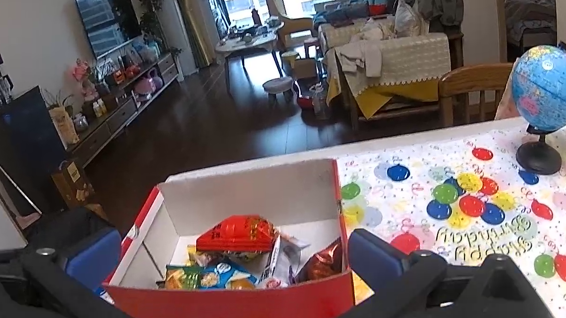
Input: For a viewer looking at a mirror reflection of this photo, which item sits on the right-hand side, the red packet at pixel (236, 234) or the wooden chair at pixel (473, 78)? Return JSON.
Output: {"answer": "the red packet"}
Input: By the rule that equal-sized things look smaller with distance, which of two equal-sized objects at these positions would seem largest, the wooden chair at pixel (473, 78) or the red packet at pixel (236, 234)? Return JSON.
Output: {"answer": "the red packet"}
Input: Which of the red packet at pixel (236, 234) or the wooden chair at pixel (473, 78) would a right-to-left scan of the image pass over second? Return JSON.
Output: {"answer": "the red packet"}
Input: With a depth crop keeping only points farther than some threshold, which of the wooden chair at pixel (473, 78) or the red packet at pixel (236, 234) could be kept while the other is removed? Return JSON.
Output: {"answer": "the wooden chair"}
